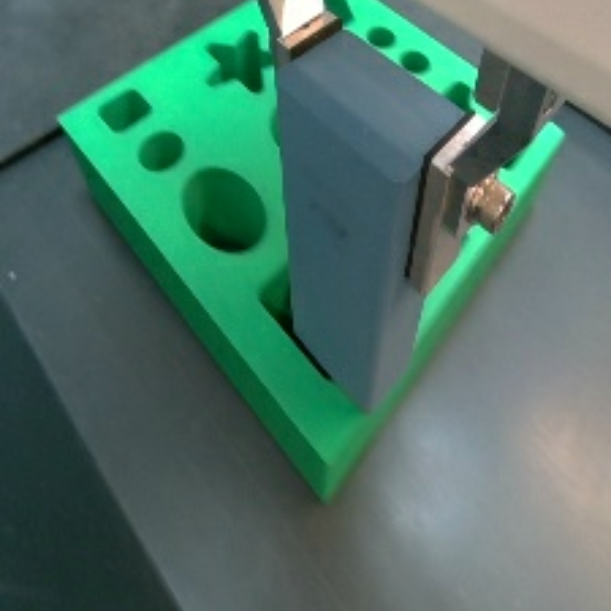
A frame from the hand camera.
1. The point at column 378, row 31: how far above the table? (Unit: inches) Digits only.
1.9
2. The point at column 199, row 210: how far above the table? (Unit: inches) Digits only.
1.1
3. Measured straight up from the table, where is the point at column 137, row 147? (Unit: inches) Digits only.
1.9
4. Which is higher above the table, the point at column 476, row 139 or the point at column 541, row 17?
point at column 541, row 17
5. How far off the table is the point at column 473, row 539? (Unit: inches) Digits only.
0.0
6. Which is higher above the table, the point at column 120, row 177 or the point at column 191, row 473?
point at column 120, row 177
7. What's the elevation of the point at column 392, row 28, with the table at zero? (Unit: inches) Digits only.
2.0
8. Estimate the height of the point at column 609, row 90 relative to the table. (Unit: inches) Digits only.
7.3
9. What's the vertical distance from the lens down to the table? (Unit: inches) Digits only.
8.7
